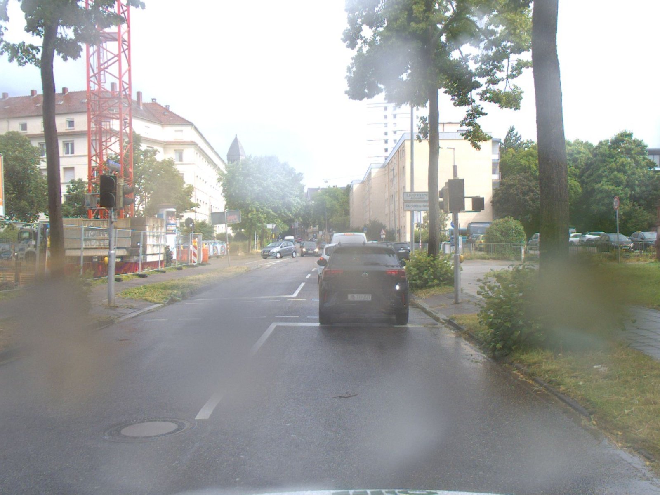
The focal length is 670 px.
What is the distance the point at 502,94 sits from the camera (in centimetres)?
2156

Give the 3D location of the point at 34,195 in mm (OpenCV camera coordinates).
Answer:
(-22781, -3819, 52010)

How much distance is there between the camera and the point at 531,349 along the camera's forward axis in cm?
867

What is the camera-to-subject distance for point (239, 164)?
246 feet

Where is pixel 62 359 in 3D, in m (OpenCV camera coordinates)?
(-5.24, 2.10, 13.25)

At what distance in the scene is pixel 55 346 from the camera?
10949mm

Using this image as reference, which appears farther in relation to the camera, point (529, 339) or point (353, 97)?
point (353, 97)

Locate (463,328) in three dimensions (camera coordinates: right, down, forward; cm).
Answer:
(243, 141, 1212)

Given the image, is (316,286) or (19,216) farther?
(19,216)

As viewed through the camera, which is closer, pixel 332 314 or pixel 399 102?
pixel 332 314

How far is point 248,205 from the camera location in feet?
249

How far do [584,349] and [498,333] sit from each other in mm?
1326

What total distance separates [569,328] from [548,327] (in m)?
0.26

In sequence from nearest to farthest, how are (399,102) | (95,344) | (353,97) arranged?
(95,344) → (399,102) → (353,97)

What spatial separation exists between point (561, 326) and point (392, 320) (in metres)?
4.25

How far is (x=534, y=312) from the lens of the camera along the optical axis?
8.88 metres

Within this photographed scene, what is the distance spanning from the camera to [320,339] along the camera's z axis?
466 inches

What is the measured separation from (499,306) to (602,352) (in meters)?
1.42

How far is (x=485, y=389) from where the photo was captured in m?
9.28

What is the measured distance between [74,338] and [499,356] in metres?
7.37

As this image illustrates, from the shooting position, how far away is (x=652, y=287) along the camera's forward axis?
53.5ft

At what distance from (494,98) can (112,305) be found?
13001 mm

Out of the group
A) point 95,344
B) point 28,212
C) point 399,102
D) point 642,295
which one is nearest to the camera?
point 95,344
